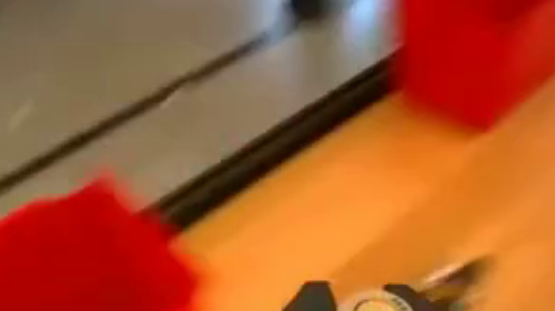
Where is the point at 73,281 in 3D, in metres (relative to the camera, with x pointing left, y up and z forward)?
(0.113, -0.070, 0.337)

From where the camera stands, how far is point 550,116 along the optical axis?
0.499 metres

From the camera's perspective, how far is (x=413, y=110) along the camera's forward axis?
518mm

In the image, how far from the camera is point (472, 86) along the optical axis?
0.466 metres

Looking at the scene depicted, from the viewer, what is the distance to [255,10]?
2.544 metres

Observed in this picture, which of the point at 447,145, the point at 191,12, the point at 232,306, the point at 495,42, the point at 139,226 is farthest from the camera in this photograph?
the point at 191,12

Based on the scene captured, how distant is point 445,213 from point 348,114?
0.128 metres

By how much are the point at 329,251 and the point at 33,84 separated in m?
2.078

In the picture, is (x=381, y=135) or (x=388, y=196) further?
(x=381, y=135)

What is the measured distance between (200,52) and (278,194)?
6.336 feet

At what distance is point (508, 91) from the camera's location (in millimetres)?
463

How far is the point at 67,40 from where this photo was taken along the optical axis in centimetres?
247.1

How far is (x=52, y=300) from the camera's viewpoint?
0.332m

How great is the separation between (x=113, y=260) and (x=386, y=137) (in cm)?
24.4

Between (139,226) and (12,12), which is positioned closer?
(139,226)

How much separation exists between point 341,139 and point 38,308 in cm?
26.4

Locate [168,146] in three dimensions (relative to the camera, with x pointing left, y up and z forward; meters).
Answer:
(0.331, 0.022, 1.885)

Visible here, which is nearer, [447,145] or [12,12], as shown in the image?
[447,145]

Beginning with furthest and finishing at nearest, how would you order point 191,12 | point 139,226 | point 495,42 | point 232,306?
point 191,12 → point 495,42 → point 232,306 → point 139,226

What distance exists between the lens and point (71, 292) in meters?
0.339

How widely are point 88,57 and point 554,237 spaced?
2196 millimetres

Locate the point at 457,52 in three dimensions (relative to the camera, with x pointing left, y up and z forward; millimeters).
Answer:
(-133, 75, 459)

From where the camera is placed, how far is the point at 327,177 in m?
0.464
